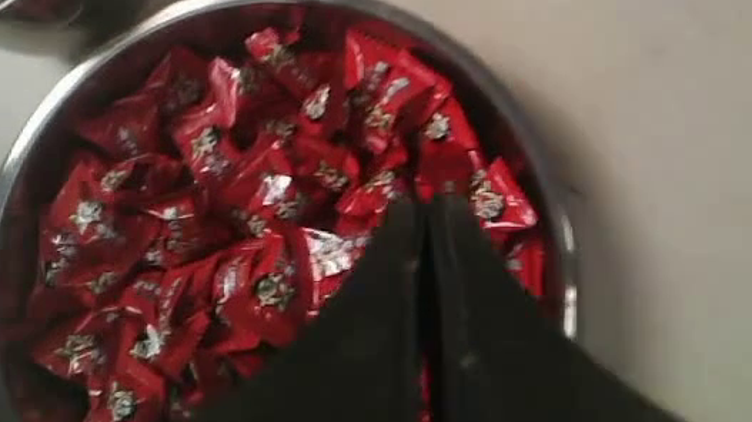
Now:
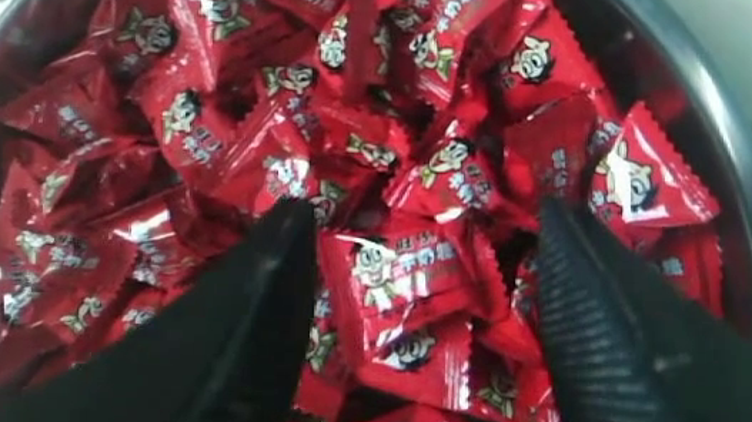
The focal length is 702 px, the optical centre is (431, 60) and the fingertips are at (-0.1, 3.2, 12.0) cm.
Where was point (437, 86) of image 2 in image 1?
[377, 139]
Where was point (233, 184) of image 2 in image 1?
[237, 188]
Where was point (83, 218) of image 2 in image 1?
[133, 200]
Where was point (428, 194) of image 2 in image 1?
[368, 197]
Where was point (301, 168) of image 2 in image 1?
[284, 182]
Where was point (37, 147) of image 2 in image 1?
[94, 157]
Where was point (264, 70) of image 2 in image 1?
[264, 120]
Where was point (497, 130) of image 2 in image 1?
[412, 167]
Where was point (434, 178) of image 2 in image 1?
[372, 189]
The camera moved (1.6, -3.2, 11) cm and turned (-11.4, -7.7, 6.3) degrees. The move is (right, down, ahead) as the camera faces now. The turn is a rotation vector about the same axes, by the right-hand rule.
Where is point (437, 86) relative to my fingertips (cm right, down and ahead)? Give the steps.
Same point in image 1: (377, 139)
Lens distortion: small
With the camera's turn undone = (377, 139) rotated by (11.4, 7.7, -6.3) degrees = (473, -1)
Parallax in y = -1 − 86 = -87 px
Pixels from centre = -1 − 60 = -61 px
Depth = (focal length × move down − pixels from centre × move ahead) / parallax = (702 × (-3.2) − (-61) × 11) / (-87) = (-2246.4 − (-671)) / (-87) = -1575.4 / (-87) = 18.1 cm
Right of the camera = (x − centre x) × depth / focal length = (437 − 431) × 18.1 / 702 = 0.2 cm
Down from the camera = (y − centre y) × depth / focal length = (86 − 60) × 18.1 / 702 = 0.7 cm
From the fingertips = (right, down, depth) − fingertips = (0.2, 0.7, 18.1) − (-0.1, 3.2, 12.0) = (0.3, -2.5, 6.1) cm
Between the fingers? no
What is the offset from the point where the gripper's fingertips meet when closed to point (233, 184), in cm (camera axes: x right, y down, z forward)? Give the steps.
Same point in image 1: (237, 188)
Lens distortion: small
With the camera's turn undone = (237, 188) rotated by (11.4, 7.7, -6.3) degrees = (345, 60)
Parallax in y = 60 − 184 = -124 px
Pixels from centre = 60 − 60 = 0 px
Depth = (focal length × move down − pixels from centre × move ahead) / parallax = (702 × (-3.2) − 0 × 11) / (-124) = (-2246.4 − 0) / (-124) = -2246.4 / (-124) = 18.1 cm
Right of the camera = (x − centre x) × depth / focal length = (233 − 431) × 18.1 / 702 = -5.1 cm
Down from the camera = (y − centre y) × depth / focal length = (184 − 60) × 18.1 / 702 = 3.2 cm
From the fingertips = (right, down, depth) − fingertips = (-5.1, 3.2, 18.1) − (-0.1, 3.2, 12.0) = (-5.0, 0.0, 6.1) cm
Between the fingers? no
